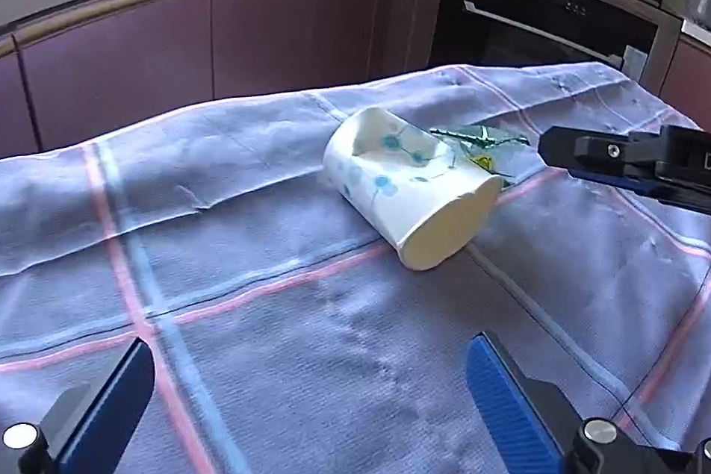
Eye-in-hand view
In the real world, how wide is the paper cup at (411, 184)?
A. 5.5cm
B. 14.7cm
C. 9.0cm
D. 24.2cm
=> C
